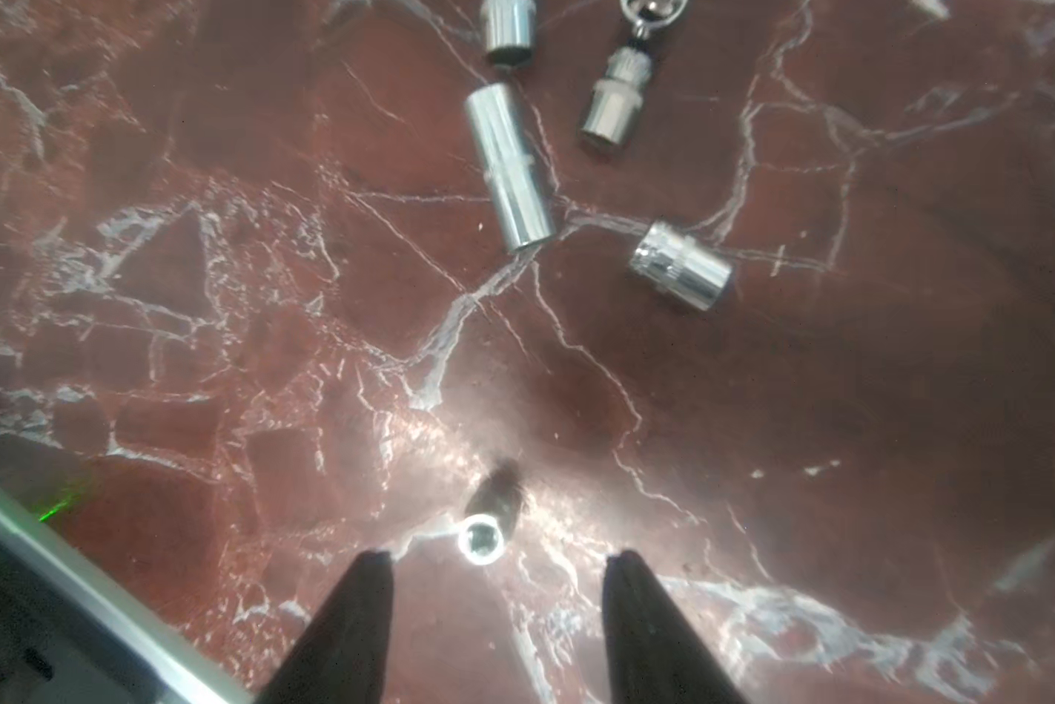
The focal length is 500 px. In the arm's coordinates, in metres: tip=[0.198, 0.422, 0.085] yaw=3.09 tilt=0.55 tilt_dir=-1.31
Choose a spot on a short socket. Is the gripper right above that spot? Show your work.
Short socket: at (686, 271)
Going straight down, the gripper lands at: (536, 467)
Gap right in the image ≈ 0.044 m
Gap up in the image ≈ 0.058 m
Image right, in the arm's axes = (cos(yaw), sin(yaw)) = (cos(3.09), sin(3.09)) = (-0.999, 0.052)
Image up, in the arm's axes = (-sin(yaw), cos(yaw)) = (-0.052, -0.999)
Move = gap right × image right + gap up × image up = 0.044 × (-0.999, 0.052) + 0.058 × (-0.052, -0.999) = (-0.047, -0.056) m
New position = tip + move = (0.198, 0.422) + (-0.047, -0.056) = (0.151, 0.366) m
Length of the move = √((-0.047)² + (-0.056)²) = 0.073 m
Lined up (within 0.02 m)? 0.073 ≥ 0.02, so no
